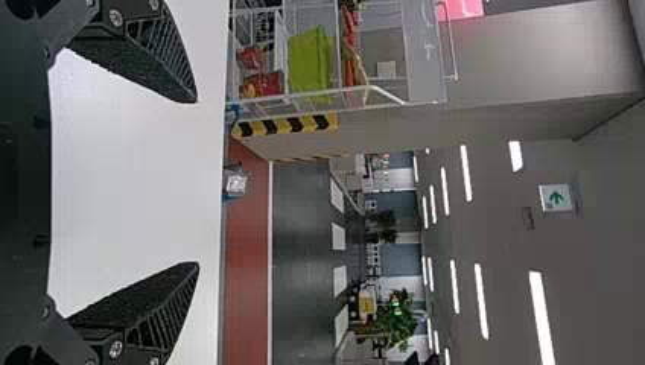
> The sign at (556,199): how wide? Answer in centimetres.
Close to 24.5 centimetres.
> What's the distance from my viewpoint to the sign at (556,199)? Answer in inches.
I'd say 111.0 inches.
